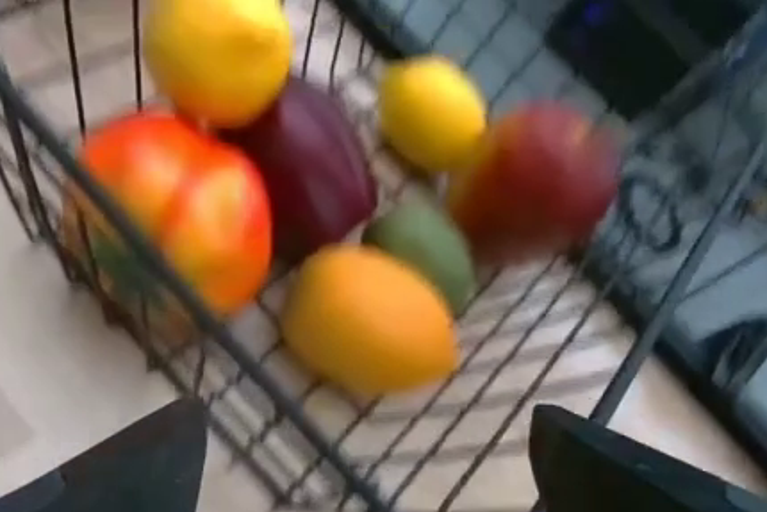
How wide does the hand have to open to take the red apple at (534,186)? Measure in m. 0.071 m
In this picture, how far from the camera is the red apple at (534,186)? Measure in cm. 27.4 cm
